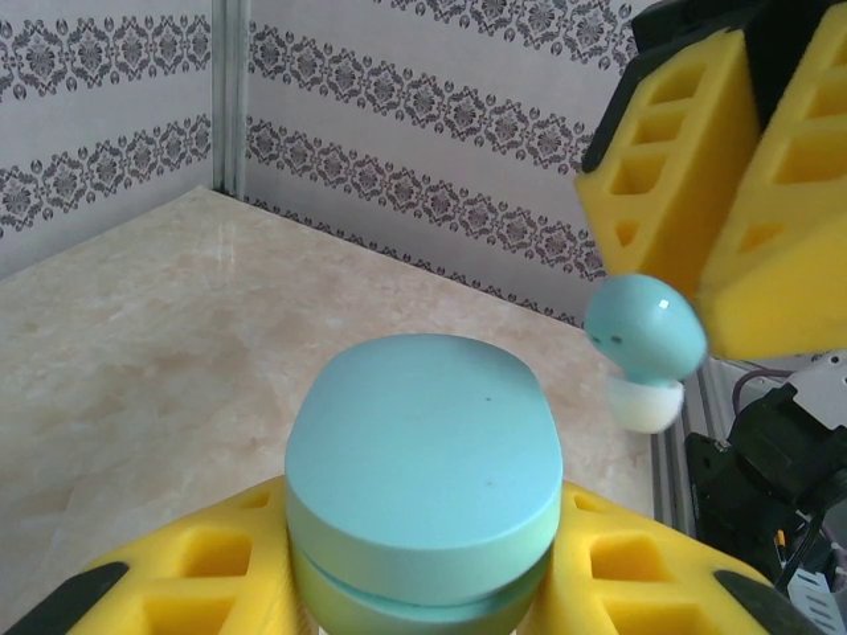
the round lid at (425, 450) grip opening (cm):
3.7
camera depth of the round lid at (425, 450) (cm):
7.0
